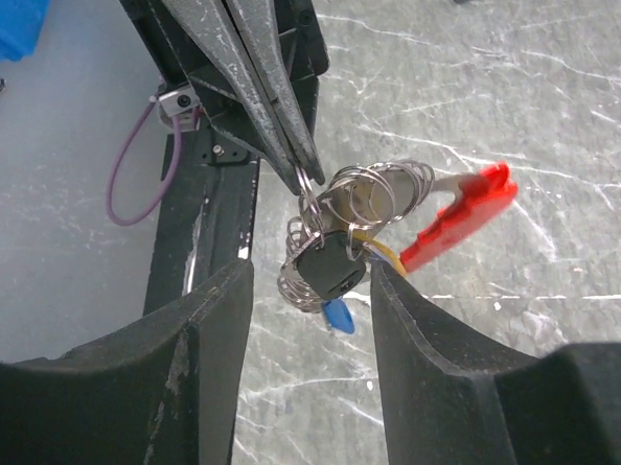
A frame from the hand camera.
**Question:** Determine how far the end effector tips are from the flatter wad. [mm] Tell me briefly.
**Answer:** I don't see a flatter wad.

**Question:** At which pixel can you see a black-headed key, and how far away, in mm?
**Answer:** (328, 266), 148 mm

